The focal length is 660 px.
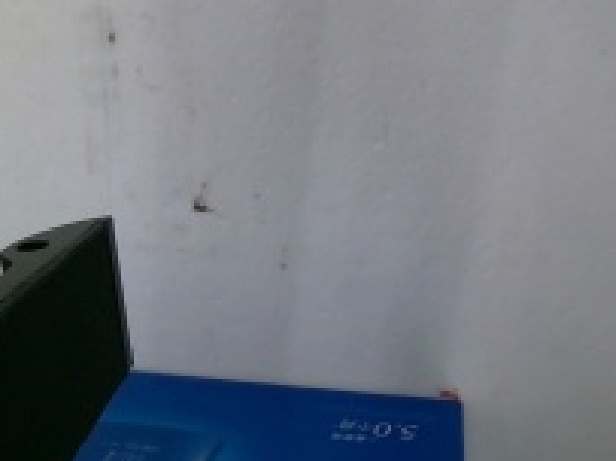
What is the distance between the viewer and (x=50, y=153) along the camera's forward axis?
0.293 metres

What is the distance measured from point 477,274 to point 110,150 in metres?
0.163

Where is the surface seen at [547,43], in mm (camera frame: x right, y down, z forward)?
(91, -70, 240)

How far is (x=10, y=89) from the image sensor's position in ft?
0.949

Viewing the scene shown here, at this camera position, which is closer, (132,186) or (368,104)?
(368,104)

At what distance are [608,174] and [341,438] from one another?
147 millimetres

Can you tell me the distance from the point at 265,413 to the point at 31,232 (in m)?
0.132

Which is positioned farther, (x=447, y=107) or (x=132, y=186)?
(x=132, y=186)

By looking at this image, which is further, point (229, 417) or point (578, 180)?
point (229, 417)

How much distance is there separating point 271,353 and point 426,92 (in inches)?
5.21

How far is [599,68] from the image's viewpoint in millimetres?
238

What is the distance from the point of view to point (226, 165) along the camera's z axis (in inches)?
10.96

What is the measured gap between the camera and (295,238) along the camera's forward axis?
11.04 inches

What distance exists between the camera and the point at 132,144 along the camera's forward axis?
28.4cm

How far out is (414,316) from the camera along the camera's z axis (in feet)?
0.915

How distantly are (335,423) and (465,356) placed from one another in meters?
0.063

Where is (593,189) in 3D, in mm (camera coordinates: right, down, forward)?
(113, -16, 250)

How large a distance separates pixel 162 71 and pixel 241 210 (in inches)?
2.54

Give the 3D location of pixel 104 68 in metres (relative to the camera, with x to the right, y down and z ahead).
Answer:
(-0.082, -0.066, 0.278)

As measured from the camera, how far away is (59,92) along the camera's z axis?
0.285m

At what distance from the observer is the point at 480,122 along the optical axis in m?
0.252
